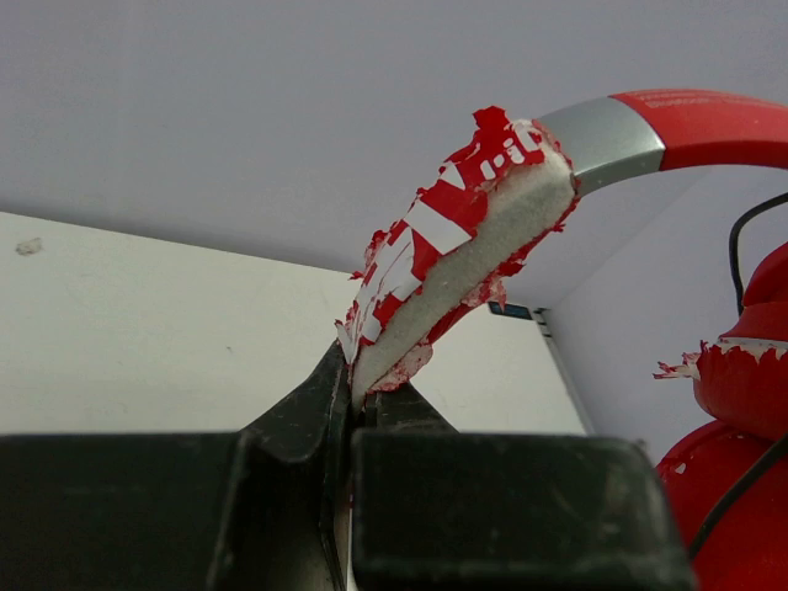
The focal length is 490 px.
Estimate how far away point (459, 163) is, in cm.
8.7
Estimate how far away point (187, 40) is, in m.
0.477
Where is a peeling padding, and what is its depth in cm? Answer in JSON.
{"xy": [505, 191], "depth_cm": 8.2}
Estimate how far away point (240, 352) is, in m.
0.616
